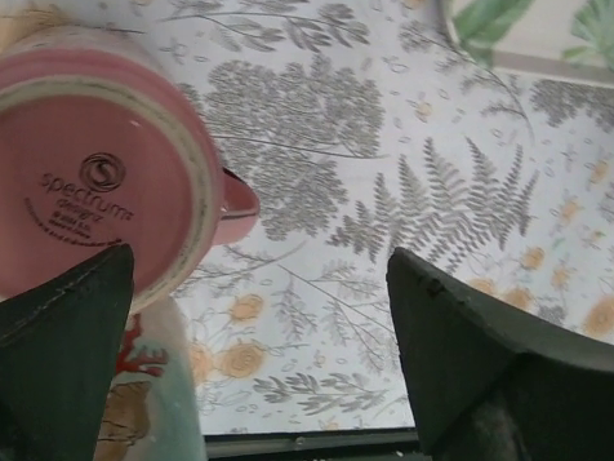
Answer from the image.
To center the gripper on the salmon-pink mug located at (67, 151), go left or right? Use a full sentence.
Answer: To reach the salmon-pink mug located at (67, 151), the hand has to go left.
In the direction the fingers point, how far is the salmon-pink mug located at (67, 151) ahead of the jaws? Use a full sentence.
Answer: Along where the gripper points, the separation between its tips and the salmon-pink mug located at (67, 151) is 0.013 m.
